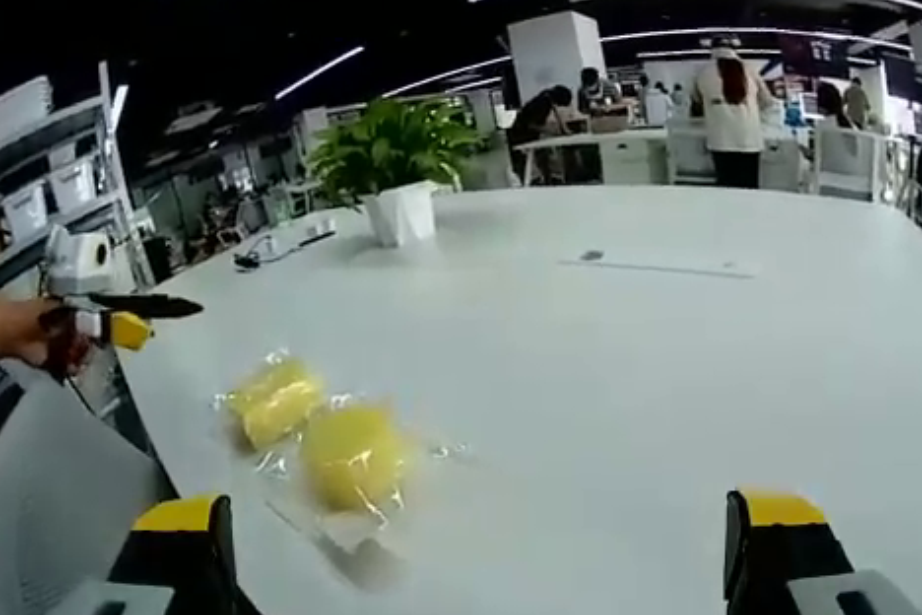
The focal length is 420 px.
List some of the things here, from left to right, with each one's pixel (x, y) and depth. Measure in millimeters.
- yellow sponge in plastic: [270, 405], 338 mm
- yellow sponge in plastic: [353, 458], 257 mm
- potted green plant: [389, 162], 796 mm
- gray mesh chair: [690, 162], 2786 mm
- gray mesh chair: [781, 160], 2148 mm

